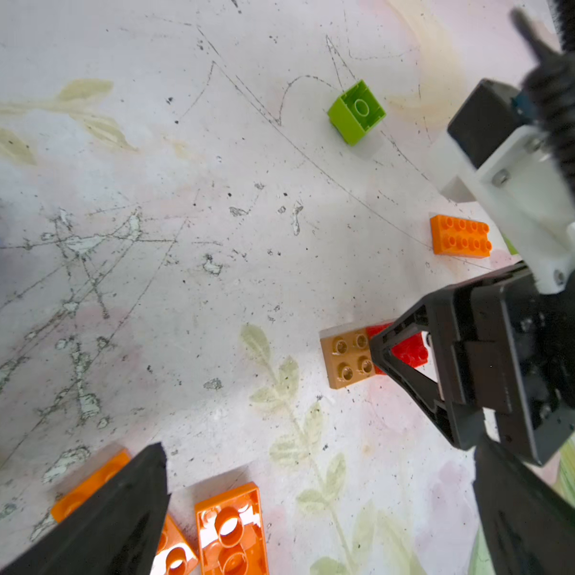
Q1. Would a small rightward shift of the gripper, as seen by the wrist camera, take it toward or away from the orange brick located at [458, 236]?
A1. toward

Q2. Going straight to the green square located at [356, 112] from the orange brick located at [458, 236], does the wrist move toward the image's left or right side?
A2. left

